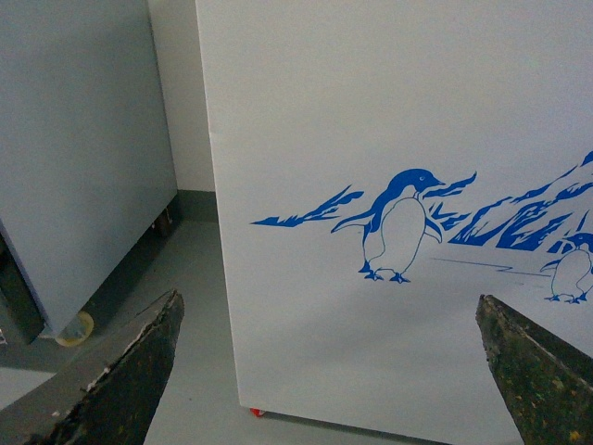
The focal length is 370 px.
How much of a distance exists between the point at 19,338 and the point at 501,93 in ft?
2.342

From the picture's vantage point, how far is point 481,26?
0.900 feet

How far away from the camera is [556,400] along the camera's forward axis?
73 millimetres

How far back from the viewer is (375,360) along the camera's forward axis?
1.528 ft

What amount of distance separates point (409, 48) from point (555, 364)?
0.274 m

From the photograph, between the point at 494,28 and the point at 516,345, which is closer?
the point at 516,345

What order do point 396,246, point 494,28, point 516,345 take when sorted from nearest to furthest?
1. point 516,345
2. point 494,28
3. point 396,246

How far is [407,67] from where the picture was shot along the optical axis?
0.294 meters

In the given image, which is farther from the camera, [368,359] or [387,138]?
[368,359]

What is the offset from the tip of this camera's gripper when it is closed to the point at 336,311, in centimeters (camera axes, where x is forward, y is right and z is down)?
(33.5, 3.9, 7.8)

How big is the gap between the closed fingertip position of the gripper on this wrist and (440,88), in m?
0.260

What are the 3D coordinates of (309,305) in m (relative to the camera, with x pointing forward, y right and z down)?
(0.440, 0.016, 0.092)

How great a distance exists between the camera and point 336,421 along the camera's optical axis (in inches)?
21.30

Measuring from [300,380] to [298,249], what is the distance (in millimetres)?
220

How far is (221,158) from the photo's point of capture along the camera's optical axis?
36.2 centimetres

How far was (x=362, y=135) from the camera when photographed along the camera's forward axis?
325 millimetres

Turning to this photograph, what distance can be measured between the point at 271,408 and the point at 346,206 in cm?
36.9

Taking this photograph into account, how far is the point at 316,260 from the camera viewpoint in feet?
1.327

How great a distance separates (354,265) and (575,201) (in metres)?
0.208

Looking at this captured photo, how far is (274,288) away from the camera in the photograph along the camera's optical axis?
1.435 feet

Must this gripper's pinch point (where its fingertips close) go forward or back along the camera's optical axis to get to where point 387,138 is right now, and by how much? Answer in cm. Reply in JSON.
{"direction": "forward", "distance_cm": 22.1}

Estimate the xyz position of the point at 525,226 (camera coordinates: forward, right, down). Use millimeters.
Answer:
(339, 212, -1)

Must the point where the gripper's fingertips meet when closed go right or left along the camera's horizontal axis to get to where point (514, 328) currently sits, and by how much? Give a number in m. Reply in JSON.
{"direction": "right", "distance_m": 0.042}

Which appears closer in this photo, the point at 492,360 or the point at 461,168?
the point at 492,360

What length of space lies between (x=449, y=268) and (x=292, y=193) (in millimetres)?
178

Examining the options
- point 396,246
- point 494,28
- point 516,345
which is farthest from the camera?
point 396,246

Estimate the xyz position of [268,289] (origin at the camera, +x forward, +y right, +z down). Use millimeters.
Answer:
(440, -34, 73)
